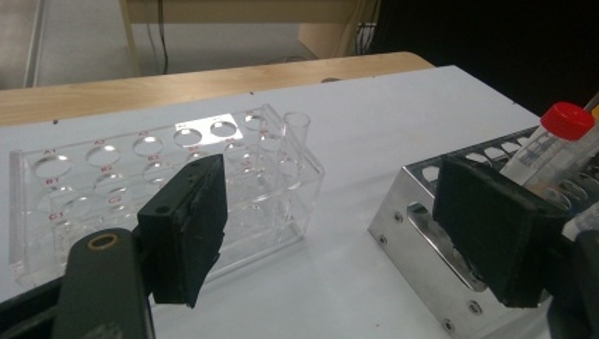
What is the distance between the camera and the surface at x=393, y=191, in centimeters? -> about 21.7cm
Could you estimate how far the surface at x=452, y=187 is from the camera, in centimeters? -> about 9.5cm
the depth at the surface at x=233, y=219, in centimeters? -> about 18.6cm
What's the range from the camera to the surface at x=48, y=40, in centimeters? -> about 174.0cm
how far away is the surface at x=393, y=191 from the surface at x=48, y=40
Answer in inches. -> about 89.2in
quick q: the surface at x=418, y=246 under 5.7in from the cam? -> no
